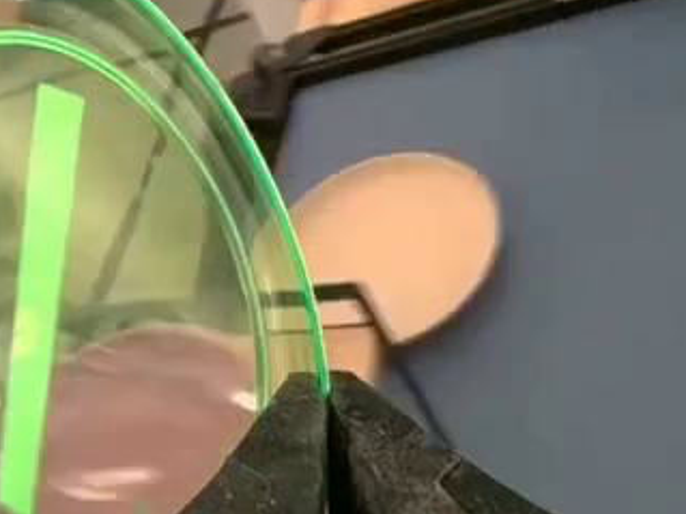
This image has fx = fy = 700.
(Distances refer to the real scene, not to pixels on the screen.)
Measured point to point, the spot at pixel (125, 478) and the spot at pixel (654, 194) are 0.481 m apart.
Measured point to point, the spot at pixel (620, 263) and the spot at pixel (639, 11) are 0.280 m apart.
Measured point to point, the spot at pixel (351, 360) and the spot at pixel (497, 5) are 0.502 m apart.
